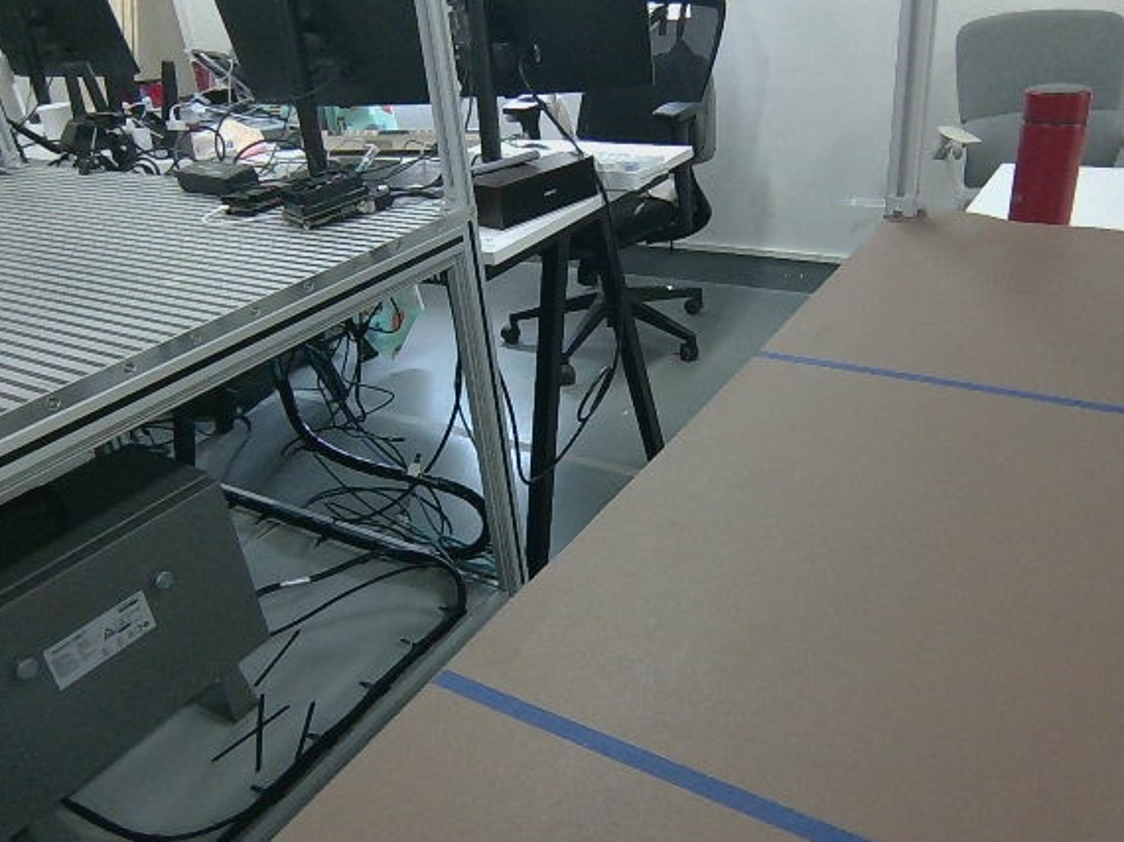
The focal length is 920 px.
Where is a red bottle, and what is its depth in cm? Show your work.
Location: (1053, 115)
Opposite edges: (1020, 149), (1078, 157)
Size in the image = sqrt((1078 - 1020)**2 + (157 - 149)**2) = 59 px
Actual size ~ 5.9 cm
Depth = focal length * actual size / size in the image = 920 * 5.9 / 59 = 92.0 cm
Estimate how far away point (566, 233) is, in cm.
154.1
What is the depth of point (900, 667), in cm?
42.7
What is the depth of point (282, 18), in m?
1.720
